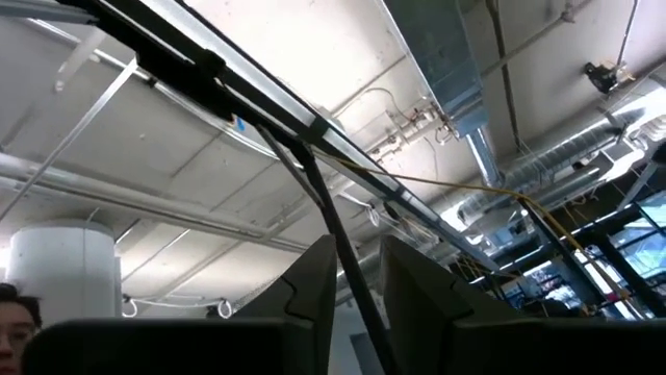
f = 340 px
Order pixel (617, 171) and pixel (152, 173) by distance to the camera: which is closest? pixel (152, 173)
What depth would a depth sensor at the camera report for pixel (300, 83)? 249 cm
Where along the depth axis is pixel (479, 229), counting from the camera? 555 cm
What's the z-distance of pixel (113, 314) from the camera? 264 cm
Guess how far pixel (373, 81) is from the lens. 273 cm
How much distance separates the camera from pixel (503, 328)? 5 cm
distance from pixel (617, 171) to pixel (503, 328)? 643 cm
